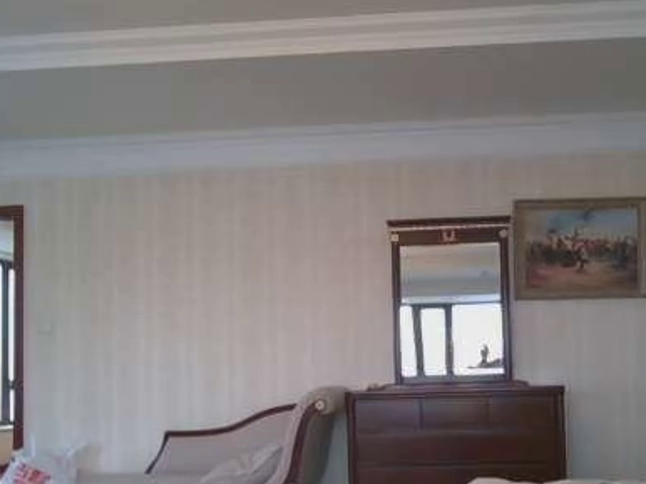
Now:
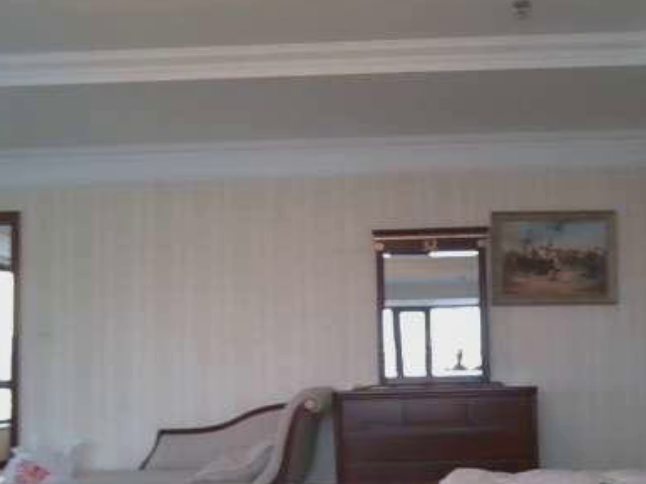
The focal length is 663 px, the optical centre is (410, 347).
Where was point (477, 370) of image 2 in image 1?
[500, 369]
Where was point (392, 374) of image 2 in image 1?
[410, 373]
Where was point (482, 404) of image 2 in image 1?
[505, 404]
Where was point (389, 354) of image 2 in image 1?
[407, 352]
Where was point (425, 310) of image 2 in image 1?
[446, 307]
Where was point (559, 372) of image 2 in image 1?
[587, 371]
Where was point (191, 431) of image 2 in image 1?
[199, 433]
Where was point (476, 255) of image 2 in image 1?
[497, 246]
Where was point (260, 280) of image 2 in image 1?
[270, 275]
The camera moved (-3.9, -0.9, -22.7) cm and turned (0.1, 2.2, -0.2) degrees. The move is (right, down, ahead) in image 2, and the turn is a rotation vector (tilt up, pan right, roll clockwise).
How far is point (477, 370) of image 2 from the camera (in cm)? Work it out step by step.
Same point in image 1: (500, 369)
Lens distortion: small
Without the rotation = (500, 369) rotated by (-0.1, -2.2, 0.2) degrees = (474, 370)
Parallax in x = 474 - 477 = -3 px, too small to triangulate
Estimated depth ≈ 406.6 cm
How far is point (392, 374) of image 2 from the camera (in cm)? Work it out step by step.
Same point in image 1: (410, 373)
Lens distortion: small
Without the rotation = (410, 373) rotated by (-0.1, -2.2, 0.2) degrees = (384, 374)
Parallax in x = 384 - 392 = -8 px, too small to triangulate
Estimated depth ≈ 405.1 cm
